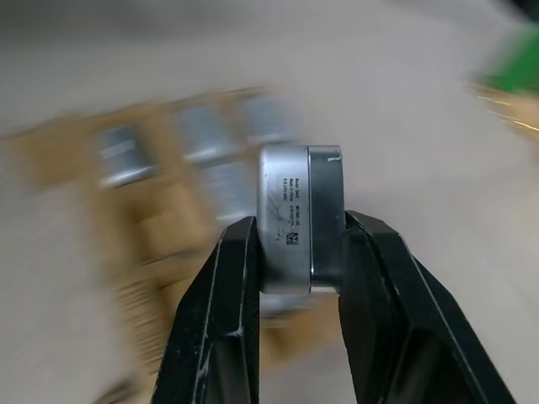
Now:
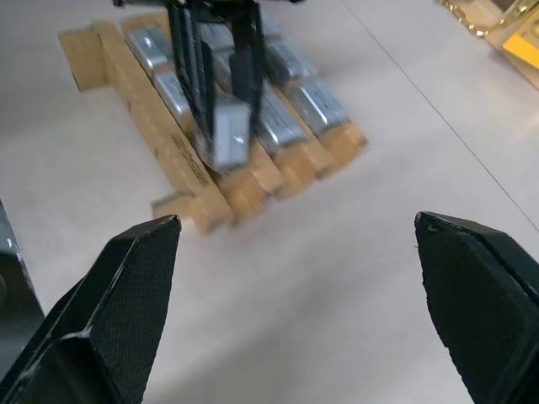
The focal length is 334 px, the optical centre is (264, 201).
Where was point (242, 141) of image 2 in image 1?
hidden
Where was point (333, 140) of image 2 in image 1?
hidden
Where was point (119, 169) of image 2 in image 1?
[58, 303]
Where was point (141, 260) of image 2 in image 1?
on the gripper
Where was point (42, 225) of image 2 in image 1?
out of view
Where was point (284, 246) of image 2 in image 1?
out of view
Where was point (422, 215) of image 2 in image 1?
on the gripper
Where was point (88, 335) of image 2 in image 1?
on the gripper
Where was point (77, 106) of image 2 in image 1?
[22, 209]
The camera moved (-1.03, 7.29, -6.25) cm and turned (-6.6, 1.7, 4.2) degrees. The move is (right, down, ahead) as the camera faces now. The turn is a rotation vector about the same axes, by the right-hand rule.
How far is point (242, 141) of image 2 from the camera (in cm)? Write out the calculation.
Match in image 1: hidden, so can't triangulate
Estimated depth ~ 20.9 cm
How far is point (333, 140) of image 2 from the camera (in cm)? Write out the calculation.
Match in image 1: hidden, so can't triangulate
Estimated depth ~ 26.7 cm
